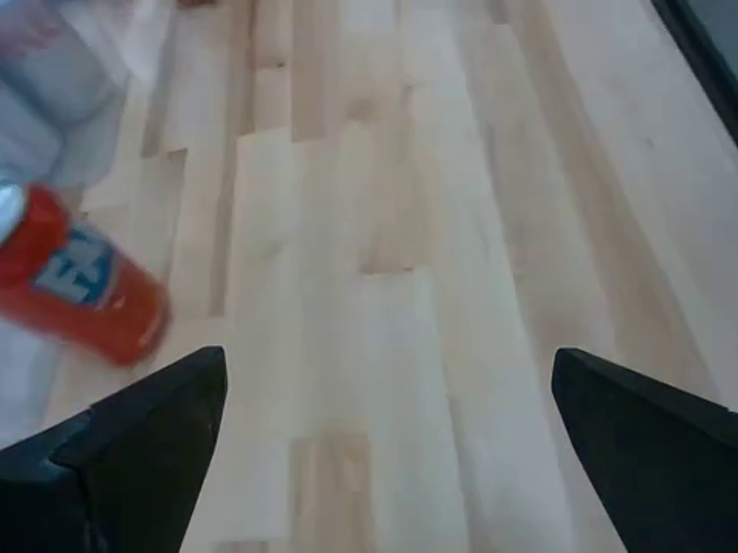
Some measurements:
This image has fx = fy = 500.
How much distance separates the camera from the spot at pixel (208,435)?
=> It's roughly 94 mm from the lens.
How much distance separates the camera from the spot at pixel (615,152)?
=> It's roughly 313 mm from the lens.
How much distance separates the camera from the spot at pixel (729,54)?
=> It's roughly 331 mm from the lens.
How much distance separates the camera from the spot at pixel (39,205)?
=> It's roughly 224 mm from the lens.
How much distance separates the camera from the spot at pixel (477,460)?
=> It's roughly 244 mm from the lens.
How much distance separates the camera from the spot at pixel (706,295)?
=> It's roughly 261 mm from the lens.
